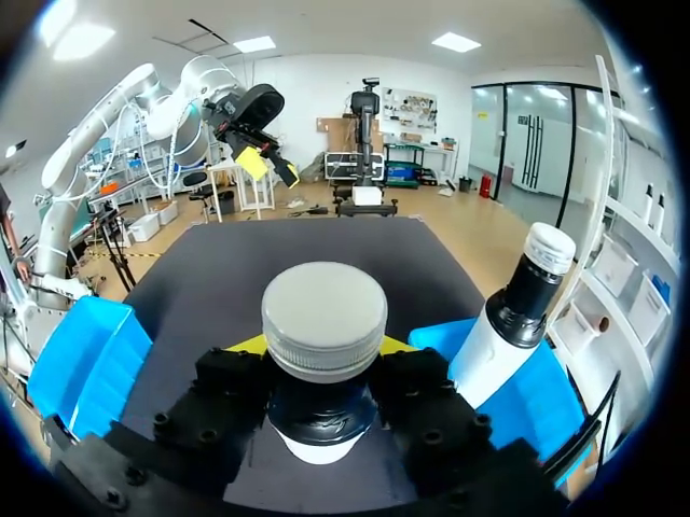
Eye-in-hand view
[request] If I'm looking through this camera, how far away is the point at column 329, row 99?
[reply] Approximately 331 centimetres.
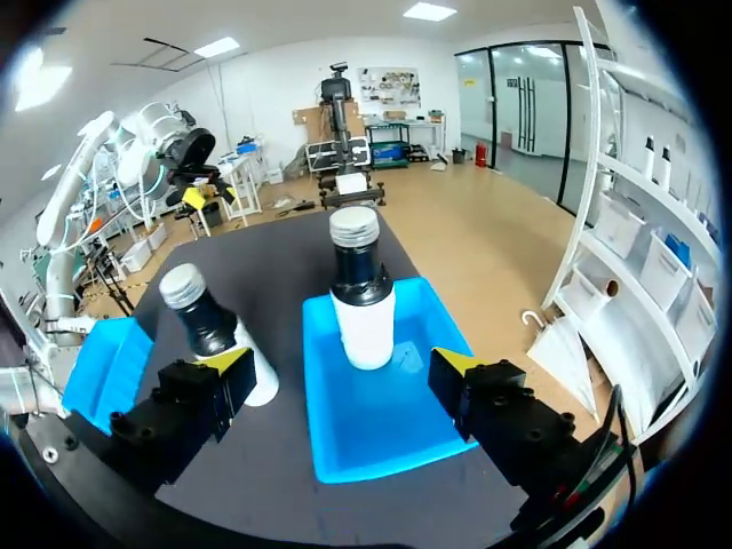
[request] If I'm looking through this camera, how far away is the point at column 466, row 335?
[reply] Approximately 118 centimetres.
